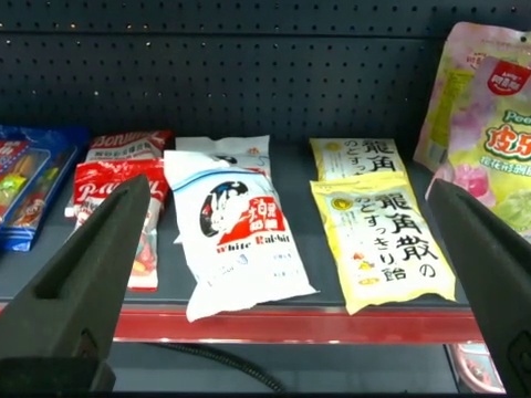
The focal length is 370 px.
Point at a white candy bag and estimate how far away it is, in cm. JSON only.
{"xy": [232, 221], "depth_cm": 35.7}
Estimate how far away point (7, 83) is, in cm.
46.0
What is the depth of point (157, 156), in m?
0.47
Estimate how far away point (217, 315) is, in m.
0.34
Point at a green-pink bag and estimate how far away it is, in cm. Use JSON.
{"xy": [520, 132], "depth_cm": 32.5}
